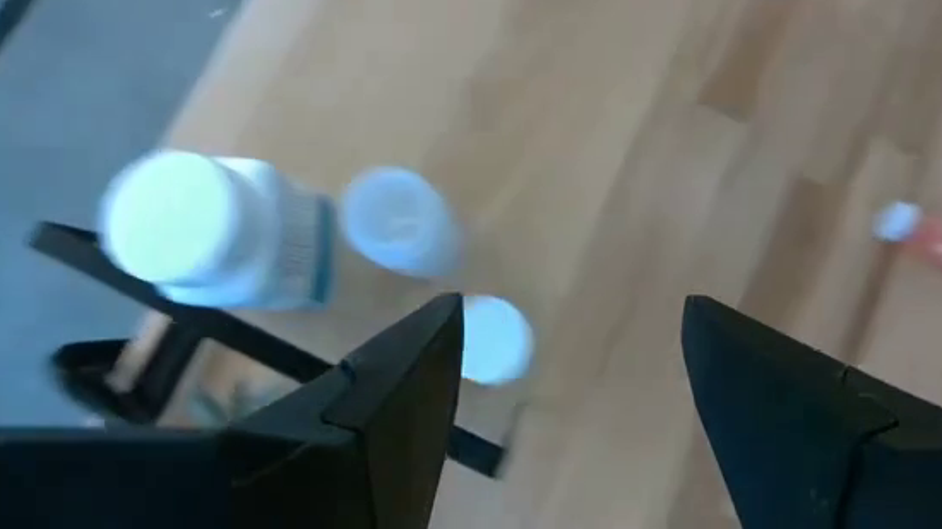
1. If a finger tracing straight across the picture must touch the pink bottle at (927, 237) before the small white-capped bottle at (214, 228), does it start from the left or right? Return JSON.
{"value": "right"}
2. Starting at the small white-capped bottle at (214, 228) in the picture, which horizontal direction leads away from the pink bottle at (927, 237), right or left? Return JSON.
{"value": "left"}
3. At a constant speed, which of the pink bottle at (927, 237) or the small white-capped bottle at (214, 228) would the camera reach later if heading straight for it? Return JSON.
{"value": "the pink bottle"}
